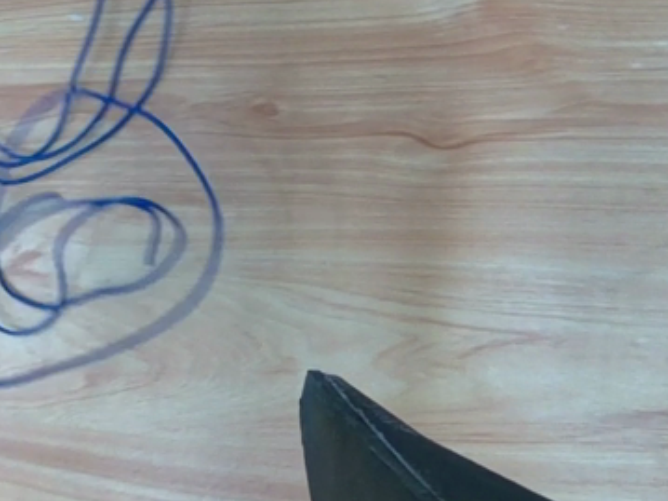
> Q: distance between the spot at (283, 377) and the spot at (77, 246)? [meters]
around 0.093 m
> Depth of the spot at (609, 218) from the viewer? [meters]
around 0.273 m
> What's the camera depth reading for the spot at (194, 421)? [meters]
around 0.293 m
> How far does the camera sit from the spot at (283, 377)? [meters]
around 0.288 m
